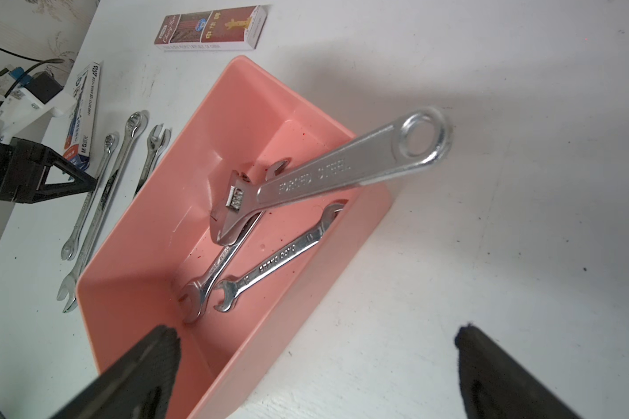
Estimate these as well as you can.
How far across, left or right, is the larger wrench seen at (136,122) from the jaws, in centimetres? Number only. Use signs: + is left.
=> 25
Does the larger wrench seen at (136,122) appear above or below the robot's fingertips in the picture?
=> above
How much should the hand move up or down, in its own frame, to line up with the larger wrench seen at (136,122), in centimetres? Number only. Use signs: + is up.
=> -4
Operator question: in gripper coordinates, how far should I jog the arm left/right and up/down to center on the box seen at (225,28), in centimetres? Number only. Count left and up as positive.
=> (11, 7)
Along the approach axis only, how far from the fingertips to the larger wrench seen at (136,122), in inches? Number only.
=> 14
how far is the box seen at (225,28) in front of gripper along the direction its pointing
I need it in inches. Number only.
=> 14
